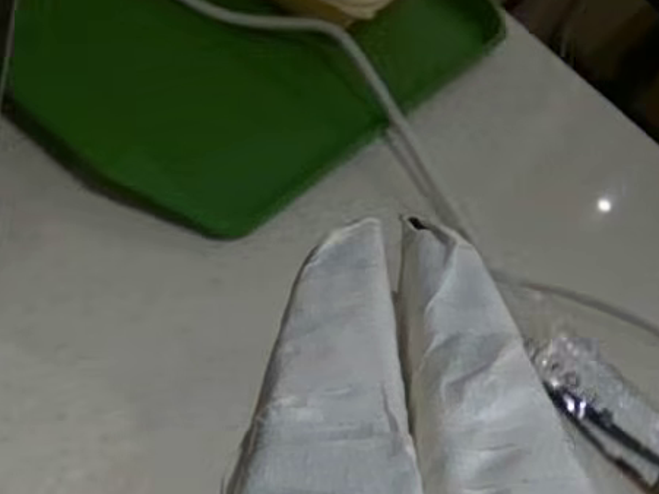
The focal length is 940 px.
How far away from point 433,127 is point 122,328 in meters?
0.244

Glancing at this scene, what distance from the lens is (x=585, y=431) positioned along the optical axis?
48.8cm

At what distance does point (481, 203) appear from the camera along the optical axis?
1.865 ft

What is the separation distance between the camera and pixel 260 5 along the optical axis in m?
0.600

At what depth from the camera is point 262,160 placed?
523mm

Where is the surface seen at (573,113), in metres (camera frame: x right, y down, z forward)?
(0.166, -0.091, 0.661)

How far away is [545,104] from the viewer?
0.655 metres

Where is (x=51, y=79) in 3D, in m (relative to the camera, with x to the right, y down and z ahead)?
(-0.149, -0.089, 0.506)

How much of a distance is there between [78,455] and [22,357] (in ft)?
0.177

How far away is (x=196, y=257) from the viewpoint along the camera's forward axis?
1.599ft

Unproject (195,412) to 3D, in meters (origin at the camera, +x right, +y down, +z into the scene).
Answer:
(-0.063, 0.078, 0.435)

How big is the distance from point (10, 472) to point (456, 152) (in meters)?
0.329

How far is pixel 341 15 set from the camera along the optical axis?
57.5 centimetres

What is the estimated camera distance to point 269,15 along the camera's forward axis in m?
0.596

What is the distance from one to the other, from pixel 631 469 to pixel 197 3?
361 millimetres

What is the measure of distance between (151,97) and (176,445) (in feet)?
0.670

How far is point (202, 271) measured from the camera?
48.4 cm

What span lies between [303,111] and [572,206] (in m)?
0.181
